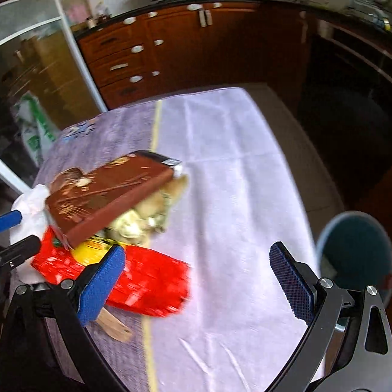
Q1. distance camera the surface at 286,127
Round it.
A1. The surface at 286,127 sits about 0.94 m away.

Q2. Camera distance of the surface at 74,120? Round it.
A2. Roughly 0.87 m.

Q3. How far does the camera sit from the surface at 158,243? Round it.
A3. 0.24 m or so.

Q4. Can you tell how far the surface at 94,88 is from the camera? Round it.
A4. 1.04 m.

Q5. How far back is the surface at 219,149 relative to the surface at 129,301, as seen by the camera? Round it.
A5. Depth difference is 0.14 m.

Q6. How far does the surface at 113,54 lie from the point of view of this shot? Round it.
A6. That's 0.87 m.

